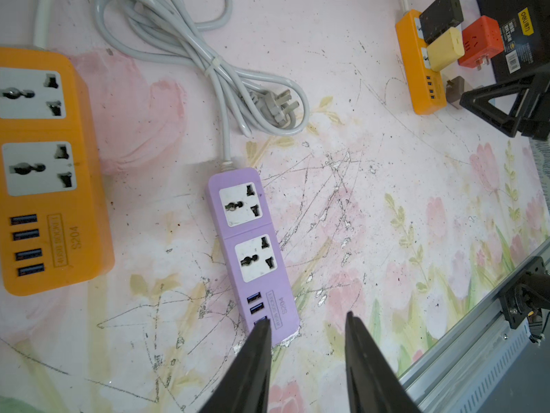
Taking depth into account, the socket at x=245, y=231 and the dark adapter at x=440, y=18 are 43 cm apart.
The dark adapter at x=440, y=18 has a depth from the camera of 37 cm.
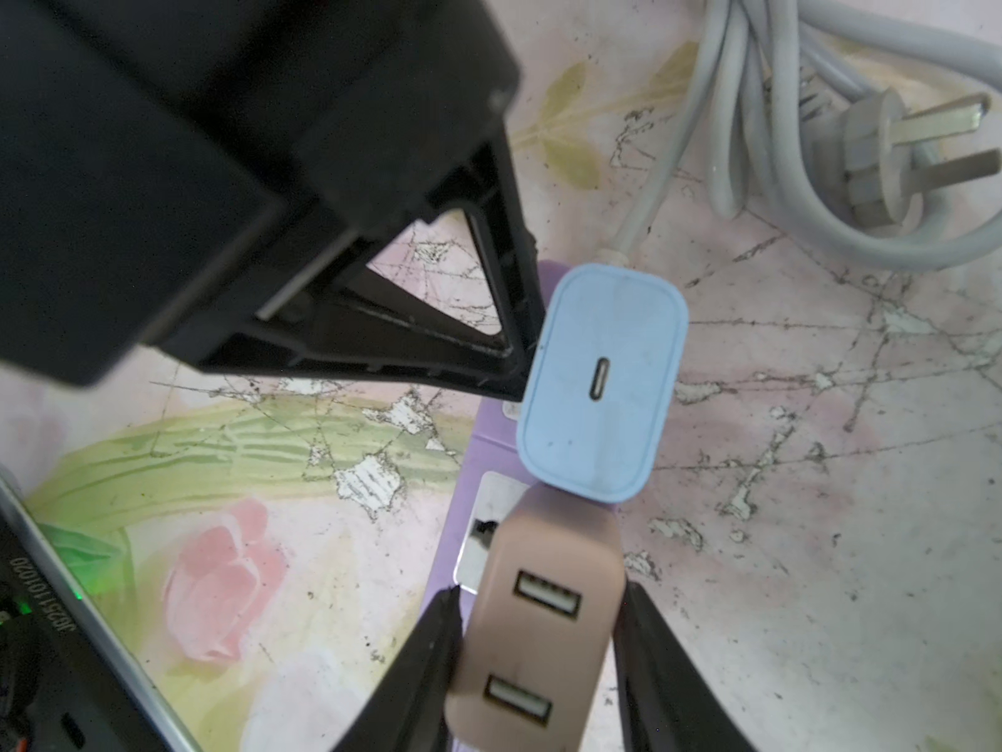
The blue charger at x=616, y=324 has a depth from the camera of 8 cm.
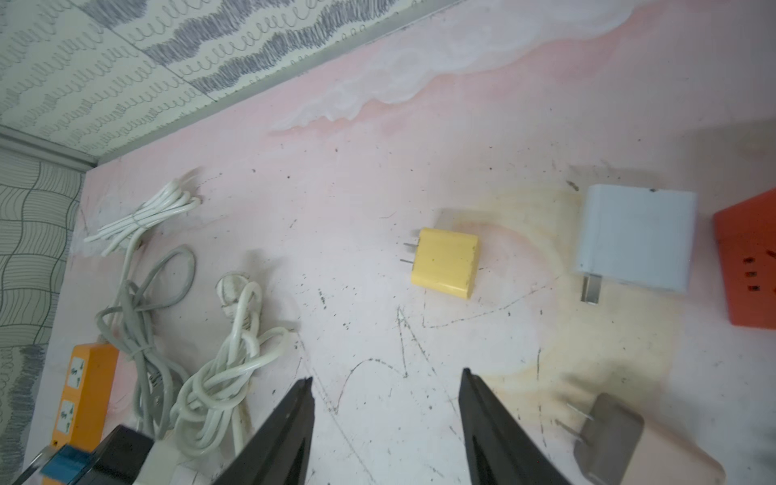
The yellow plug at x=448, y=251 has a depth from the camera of 19 cm.
